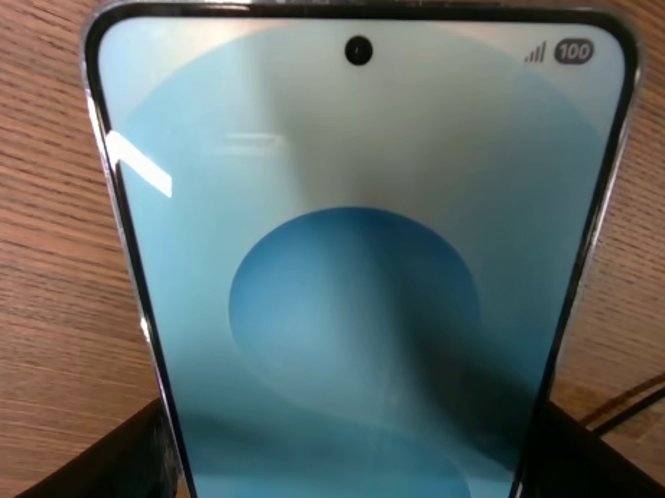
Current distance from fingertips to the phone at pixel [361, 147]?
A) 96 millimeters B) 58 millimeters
B
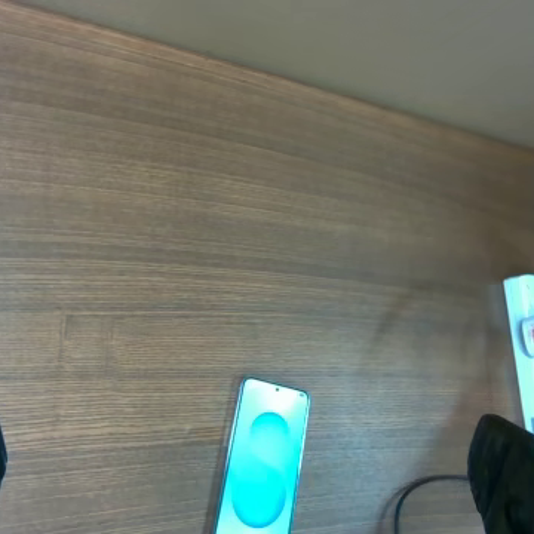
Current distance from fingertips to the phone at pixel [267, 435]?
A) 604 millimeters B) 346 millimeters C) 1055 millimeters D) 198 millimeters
B
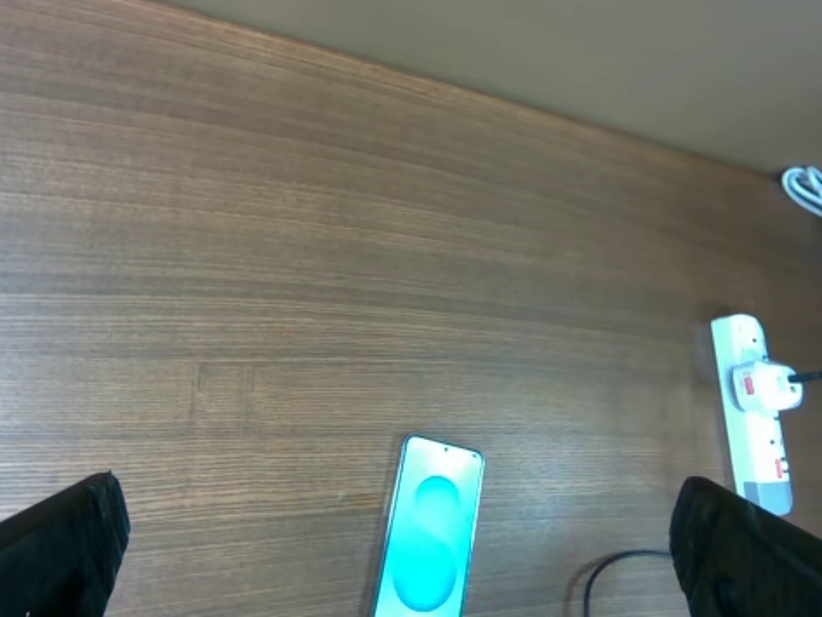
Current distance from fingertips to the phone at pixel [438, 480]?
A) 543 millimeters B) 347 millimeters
B
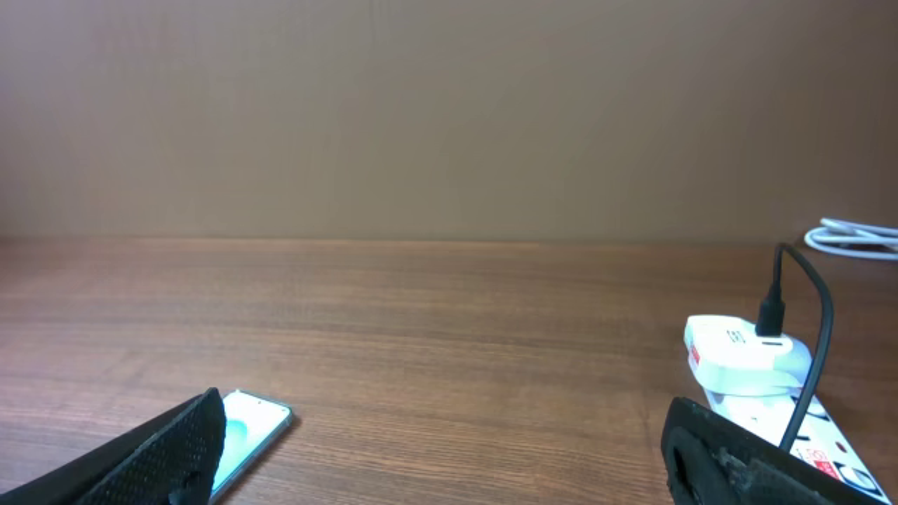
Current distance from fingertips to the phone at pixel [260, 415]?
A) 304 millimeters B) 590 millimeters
A
